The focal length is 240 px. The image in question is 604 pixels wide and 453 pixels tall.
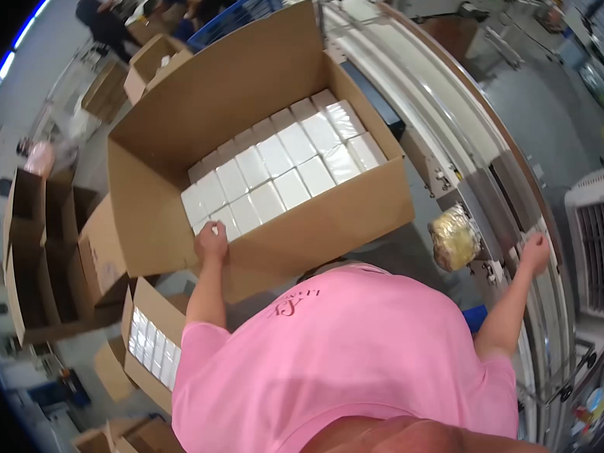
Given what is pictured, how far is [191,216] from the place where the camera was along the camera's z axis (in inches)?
26.44

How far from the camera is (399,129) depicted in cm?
54.9

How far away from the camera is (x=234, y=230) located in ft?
2.046

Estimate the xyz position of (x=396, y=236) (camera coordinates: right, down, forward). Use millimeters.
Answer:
(440, 48, 1049)

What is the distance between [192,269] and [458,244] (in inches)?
26.24

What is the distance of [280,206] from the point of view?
618mm

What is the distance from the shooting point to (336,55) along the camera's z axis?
0.605m

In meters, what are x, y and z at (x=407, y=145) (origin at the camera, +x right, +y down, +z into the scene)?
(0.285, -0.223, 0.572)

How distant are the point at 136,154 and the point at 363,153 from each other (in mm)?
652

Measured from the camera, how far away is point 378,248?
1.091 metres

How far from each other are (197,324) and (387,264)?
3.079 ft

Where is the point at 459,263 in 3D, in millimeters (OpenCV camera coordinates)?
(352, 85, 442)

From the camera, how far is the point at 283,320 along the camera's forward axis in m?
0.237

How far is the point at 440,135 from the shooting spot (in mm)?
469

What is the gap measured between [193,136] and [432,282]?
1.200 metres

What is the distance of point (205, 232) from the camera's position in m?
0.511
